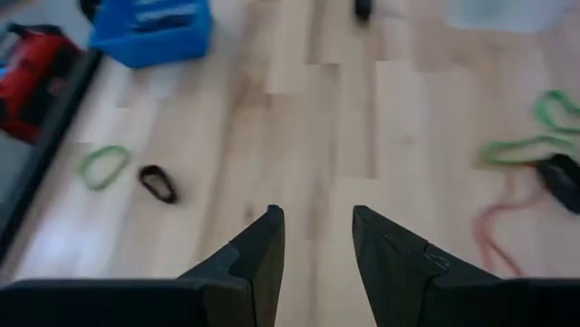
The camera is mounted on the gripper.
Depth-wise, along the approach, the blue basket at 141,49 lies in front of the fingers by 32 cm.
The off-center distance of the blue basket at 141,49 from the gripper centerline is 21 cm left.
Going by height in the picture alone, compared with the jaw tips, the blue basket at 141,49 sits higher.
